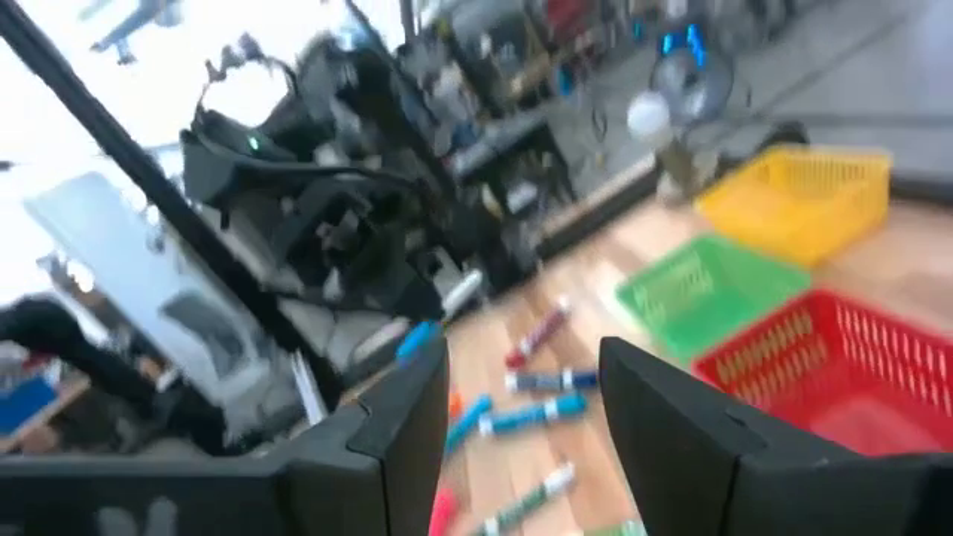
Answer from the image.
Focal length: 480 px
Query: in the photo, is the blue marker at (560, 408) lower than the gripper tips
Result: Yes.
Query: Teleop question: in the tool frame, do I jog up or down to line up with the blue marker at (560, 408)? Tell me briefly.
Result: Shift down.
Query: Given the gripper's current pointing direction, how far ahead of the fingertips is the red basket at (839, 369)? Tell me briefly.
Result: Roughly 201 millimetres ahead of the tips.
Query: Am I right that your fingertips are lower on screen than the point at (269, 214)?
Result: Yes.
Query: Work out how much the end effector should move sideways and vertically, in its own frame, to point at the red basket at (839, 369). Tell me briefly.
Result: Move 248 millimetres right and 131 millimetres down.
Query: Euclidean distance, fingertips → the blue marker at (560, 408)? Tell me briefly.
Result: Close to 381 millimetres.
